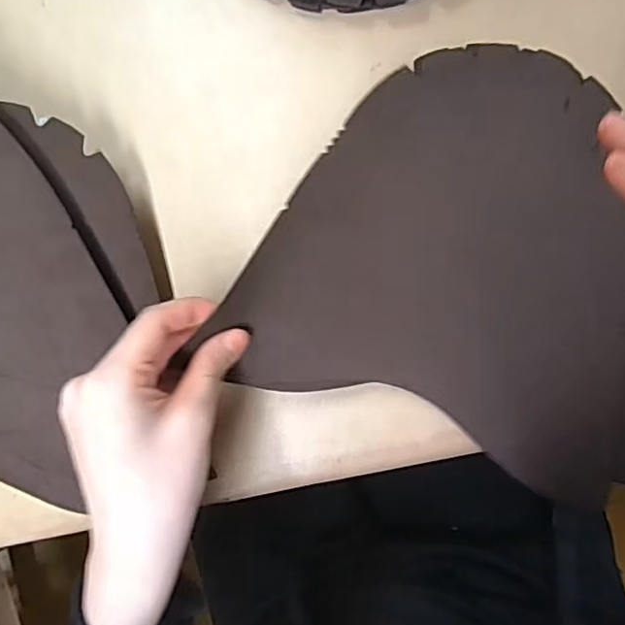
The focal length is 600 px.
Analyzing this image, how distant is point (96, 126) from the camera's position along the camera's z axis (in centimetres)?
36.6

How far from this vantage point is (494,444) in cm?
33.0

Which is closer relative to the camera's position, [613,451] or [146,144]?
[613,451]

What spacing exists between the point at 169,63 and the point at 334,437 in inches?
9.53

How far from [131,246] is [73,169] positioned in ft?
0.17

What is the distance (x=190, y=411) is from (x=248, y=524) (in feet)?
0.82

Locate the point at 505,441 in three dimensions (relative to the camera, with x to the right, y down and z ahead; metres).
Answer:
(0.105, 0.070, 0.330)

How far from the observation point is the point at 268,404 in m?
0.36

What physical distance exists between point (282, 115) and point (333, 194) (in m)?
0.07

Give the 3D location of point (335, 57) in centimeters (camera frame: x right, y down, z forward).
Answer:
(1.3, -14.4, 34.6)

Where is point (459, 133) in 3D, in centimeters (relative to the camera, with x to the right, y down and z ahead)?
(7.6, -9.3, 31.8)

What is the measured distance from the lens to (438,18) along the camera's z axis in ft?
1.11

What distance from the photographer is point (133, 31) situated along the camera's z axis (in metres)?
0.37

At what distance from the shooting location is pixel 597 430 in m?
0.32

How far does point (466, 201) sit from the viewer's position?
326 millimetres

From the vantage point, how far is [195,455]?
280 mm

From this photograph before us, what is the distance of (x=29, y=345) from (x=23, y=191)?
0.275 feet

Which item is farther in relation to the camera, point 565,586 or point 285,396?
point 565,586

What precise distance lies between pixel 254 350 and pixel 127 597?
0.13 m

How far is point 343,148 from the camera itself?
312 mm

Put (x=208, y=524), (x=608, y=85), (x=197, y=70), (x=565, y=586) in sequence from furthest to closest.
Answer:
(x=208, y=524), (x=565, y=586), (x=197, y=70), (x=608, y=85)

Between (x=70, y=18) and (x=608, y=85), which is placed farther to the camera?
(x=70, y=18)

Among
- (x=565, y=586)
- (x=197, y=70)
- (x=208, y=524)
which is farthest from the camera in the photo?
(x=208, y=524)
